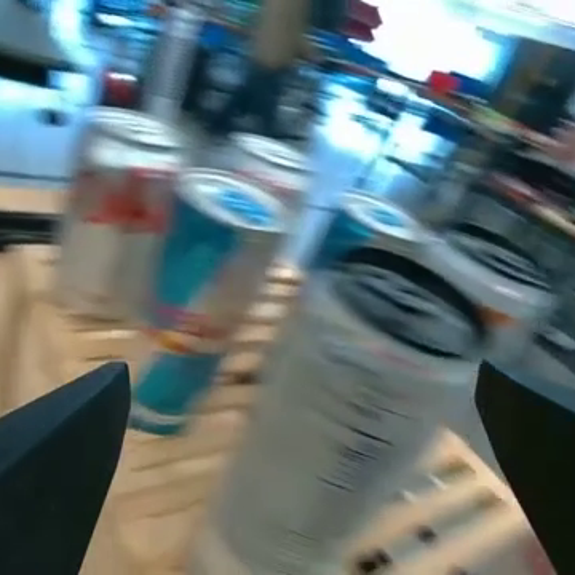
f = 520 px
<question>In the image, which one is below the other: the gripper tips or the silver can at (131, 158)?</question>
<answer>the gripper tips</answer>
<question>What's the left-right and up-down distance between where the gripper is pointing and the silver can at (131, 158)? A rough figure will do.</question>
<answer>left: 3 in / up: 1 in</answer>
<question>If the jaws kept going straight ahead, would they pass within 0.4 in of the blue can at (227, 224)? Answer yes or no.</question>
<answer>no</answer>
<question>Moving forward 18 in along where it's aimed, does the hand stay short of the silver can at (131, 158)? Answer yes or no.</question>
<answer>no</answer>
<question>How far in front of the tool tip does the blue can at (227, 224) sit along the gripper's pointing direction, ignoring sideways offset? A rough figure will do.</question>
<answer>4 in</answer>
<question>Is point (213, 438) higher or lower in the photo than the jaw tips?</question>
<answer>lower</answer>
